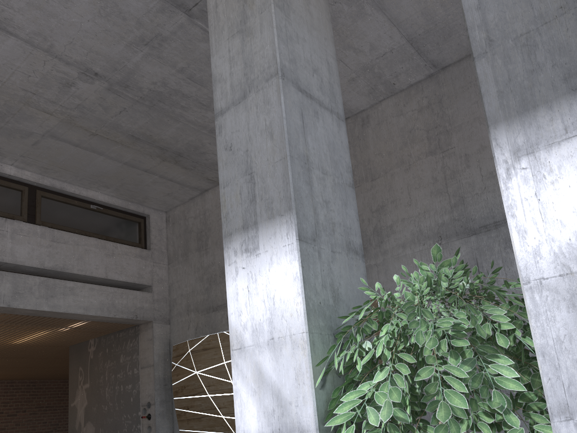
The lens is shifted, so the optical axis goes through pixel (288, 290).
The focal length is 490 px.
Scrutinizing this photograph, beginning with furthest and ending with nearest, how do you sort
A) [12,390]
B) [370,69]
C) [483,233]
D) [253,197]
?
[12,390]
[370,69]
[483,233]
[253,197]

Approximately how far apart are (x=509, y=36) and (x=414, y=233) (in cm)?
392

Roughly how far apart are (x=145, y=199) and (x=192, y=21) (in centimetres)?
371

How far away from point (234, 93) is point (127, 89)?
3.49m

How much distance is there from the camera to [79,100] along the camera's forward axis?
5.26 metres

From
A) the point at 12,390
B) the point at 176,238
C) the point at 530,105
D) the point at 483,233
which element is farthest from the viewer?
the point at 12,390

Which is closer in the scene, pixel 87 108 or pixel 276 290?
pixel 276 290

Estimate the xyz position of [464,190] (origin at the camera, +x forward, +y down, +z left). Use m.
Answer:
(5.02, -1.02, -1.78)

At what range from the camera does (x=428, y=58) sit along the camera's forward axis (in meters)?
5.15

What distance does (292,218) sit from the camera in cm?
191

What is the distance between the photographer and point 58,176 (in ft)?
22.2

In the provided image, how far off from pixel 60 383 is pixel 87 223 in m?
8.67

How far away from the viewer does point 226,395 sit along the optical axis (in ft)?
21.1

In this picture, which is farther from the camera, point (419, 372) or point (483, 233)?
point (483, 233)

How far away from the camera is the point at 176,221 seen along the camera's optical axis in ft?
26.3

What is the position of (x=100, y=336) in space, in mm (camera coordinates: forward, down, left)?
(8424, 782, 3204)

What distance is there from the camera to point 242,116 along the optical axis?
2170 millimetres

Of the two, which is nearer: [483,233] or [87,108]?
[483,233]

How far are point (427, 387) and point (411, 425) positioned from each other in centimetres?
16

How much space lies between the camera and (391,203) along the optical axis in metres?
5.53

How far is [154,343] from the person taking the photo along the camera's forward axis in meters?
7.47

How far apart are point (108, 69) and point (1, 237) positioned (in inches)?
104

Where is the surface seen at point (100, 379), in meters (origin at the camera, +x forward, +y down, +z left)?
(8.25, 1.47, 3.14)
